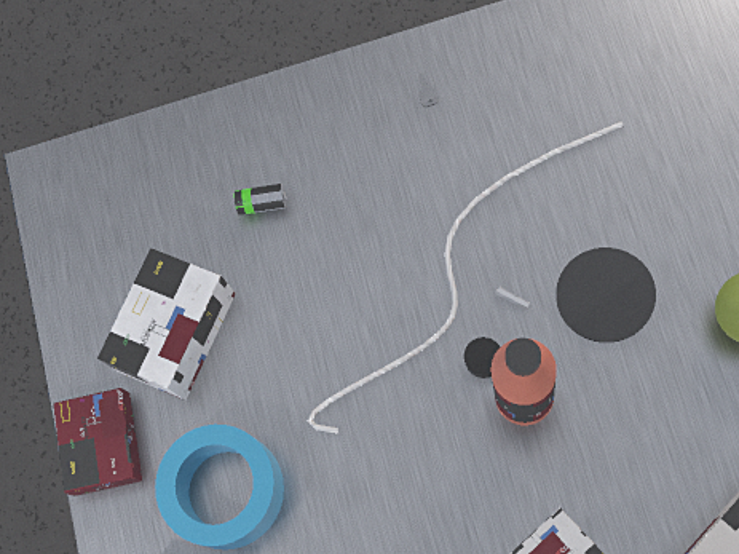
What is the depth value of the bottle at (524, 380)? [inches]
about 39.1 in

If you measured from the camera, would the spot at (166, 32) or the spot at (181, 455) be closer?
the spot at (181, 455)

Distance from the spot at (144, 363) to the bottle at (524, 380)? [inches]
about 14.8 in

Are the camera and the spot at (559, 3) separated by more than 90 in?
nope

What is the distance between the camera and the spot at (612, 259)? [inches]
about 45.8 in

What depth would a depth sensor at the camera report for the spot at (144, 363)? [inches]
about 44.6 in

